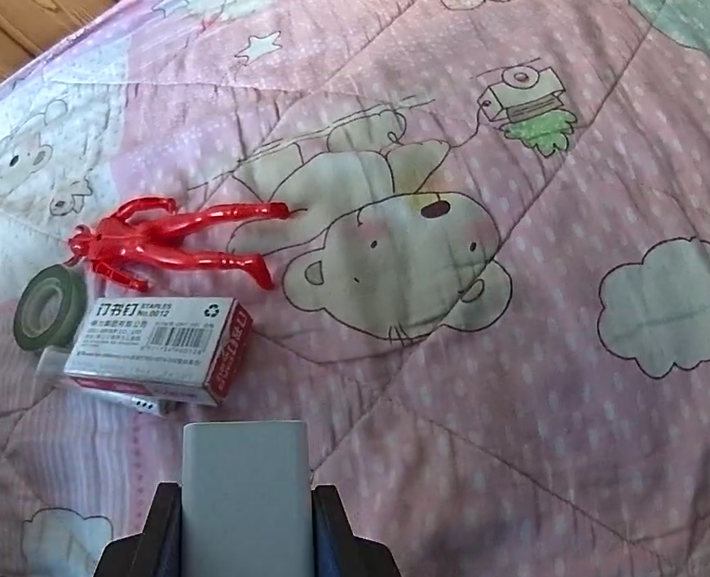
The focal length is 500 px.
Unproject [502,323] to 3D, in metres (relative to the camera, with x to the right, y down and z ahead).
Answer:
(0.048, 0.010, 0.160)

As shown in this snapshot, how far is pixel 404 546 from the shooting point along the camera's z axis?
0.14 m

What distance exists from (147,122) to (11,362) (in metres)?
0.16

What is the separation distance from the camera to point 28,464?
0.19 metres

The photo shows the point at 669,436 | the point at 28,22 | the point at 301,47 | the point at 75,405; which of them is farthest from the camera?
the point at 28,22

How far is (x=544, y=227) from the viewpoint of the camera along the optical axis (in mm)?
170

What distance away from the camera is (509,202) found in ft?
0.58

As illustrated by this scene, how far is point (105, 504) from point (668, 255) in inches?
9.18

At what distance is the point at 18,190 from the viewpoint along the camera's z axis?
28.8 cm

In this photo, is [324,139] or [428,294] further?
[324,139]

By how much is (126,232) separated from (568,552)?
0.21 metres

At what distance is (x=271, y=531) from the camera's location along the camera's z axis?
9.9cm

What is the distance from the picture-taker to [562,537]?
12.7 cm

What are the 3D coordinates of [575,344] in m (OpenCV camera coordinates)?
(0.071, 0.015, 0.151)

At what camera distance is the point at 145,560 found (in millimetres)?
76

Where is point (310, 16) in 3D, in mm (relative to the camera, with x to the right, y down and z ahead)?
(-17, -157, 261)

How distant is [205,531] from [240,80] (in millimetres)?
230

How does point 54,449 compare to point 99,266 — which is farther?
point 99,266

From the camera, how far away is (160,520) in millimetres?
89

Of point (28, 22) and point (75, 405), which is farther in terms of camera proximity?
point (28, 22)

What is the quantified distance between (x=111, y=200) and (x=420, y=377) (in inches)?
7.29

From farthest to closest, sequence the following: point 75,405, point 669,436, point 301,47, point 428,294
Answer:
point 301,47, point 75,405, point 428,294, point 669,436

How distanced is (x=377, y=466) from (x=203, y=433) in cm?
6.3
